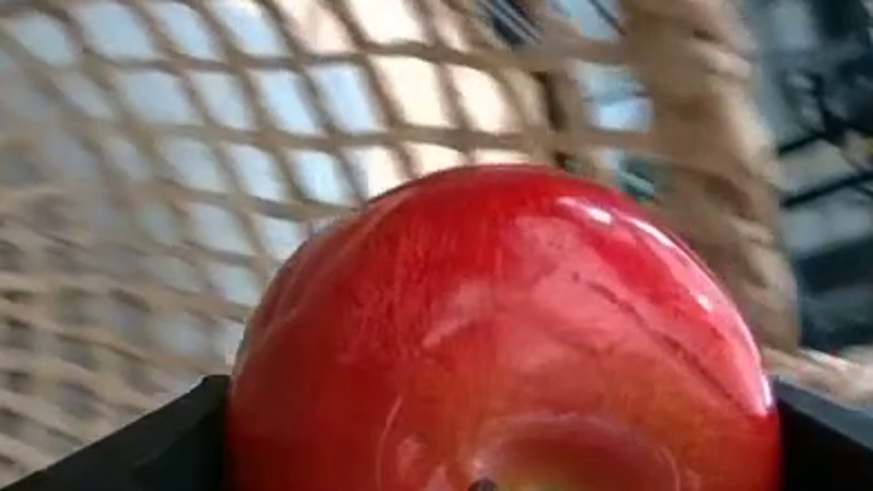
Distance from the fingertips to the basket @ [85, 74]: 0.198 m.
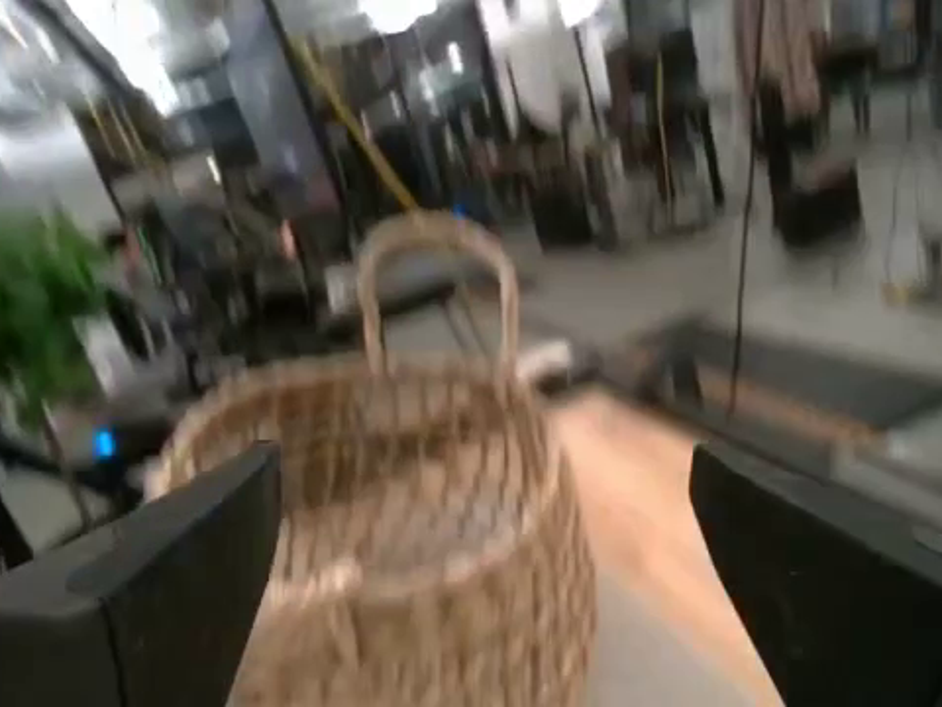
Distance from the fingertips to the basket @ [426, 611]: 0.181 m.
